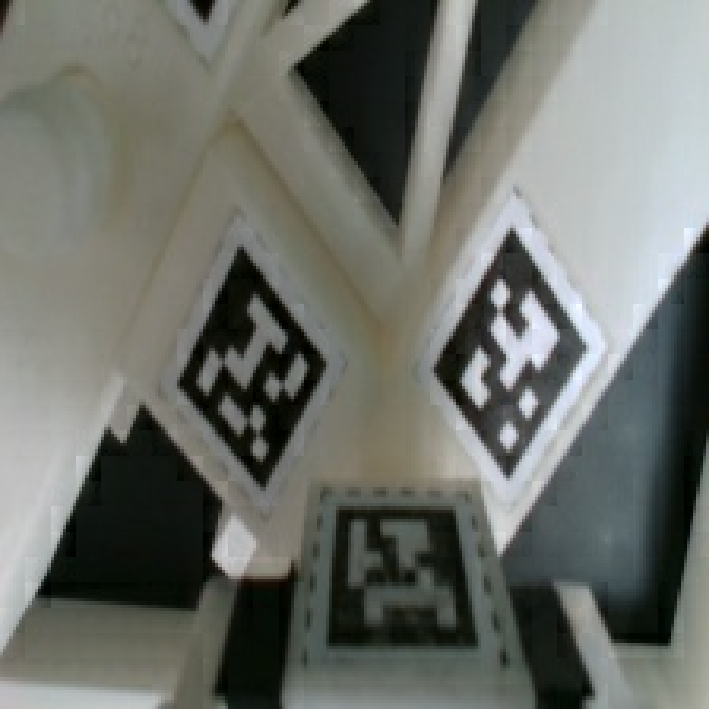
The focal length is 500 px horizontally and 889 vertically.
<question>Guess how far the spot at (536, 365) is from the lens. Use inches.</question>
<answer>3.8</answer>
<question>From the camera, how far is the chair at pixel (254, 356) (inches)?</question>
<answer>3.9</answer>
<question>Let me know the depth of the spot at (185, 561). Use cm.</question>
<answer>22.0</answer>
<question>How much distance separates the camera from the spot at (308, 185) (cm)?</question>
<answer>10.0</answer>
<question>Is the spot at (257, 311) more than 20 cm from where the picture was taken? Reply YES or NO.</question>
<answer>NO.</answer>
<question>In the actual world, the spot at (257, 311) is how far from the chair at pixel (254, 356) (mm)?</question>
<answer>5</answer>
